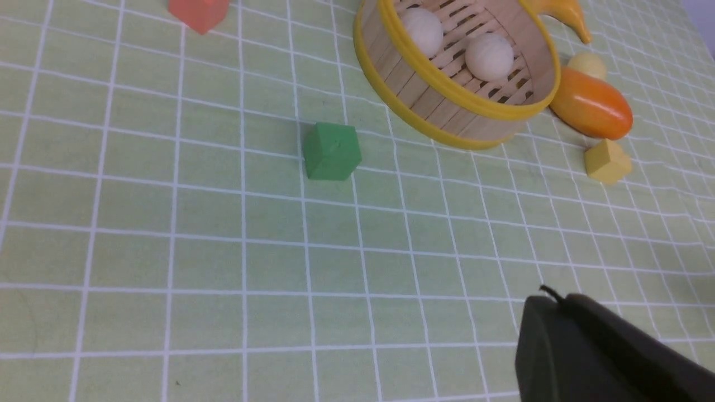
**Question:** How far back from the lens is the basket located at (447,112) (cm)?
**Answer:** Approx. 50.1 cm.

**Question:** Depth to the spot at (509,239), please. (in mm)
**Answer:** Approx. 524 mm.

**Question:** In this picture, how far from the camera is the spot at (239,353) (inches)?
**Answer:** Approx. 13.3 in.

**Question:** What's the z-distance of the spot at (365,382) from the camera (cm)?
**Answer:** Approx. 37.1 cm.

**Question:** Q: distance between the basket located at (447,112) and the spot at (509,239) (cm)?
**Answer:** Approx. 14.7 cm.

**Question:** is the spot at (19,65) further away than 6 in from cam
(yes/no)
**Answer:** Yes.

